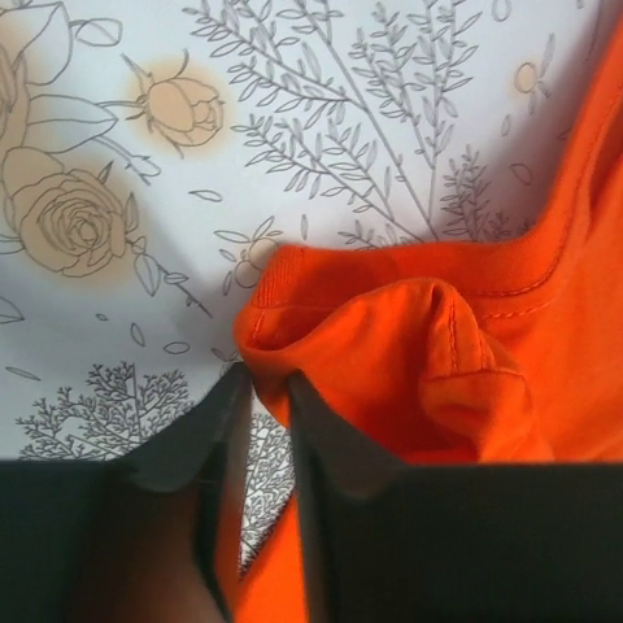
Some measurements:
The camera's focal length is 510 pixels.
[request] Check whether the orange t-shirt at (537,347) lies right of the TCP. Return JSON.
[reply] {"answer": true}
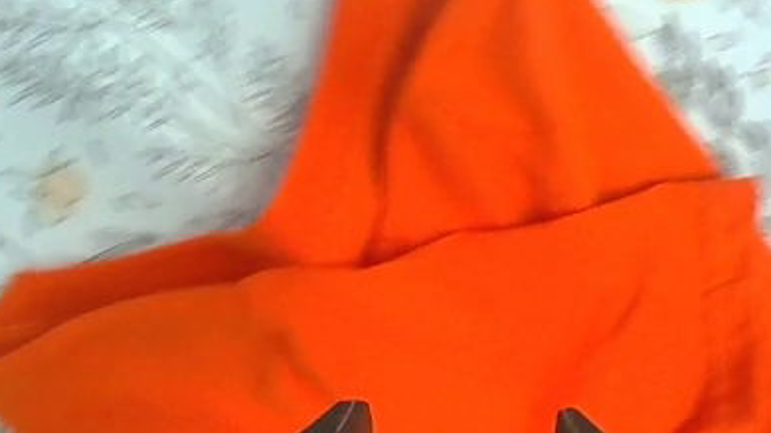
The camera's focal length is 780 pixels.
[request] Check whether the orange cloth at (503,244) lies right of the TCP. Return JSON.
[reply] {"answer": true}
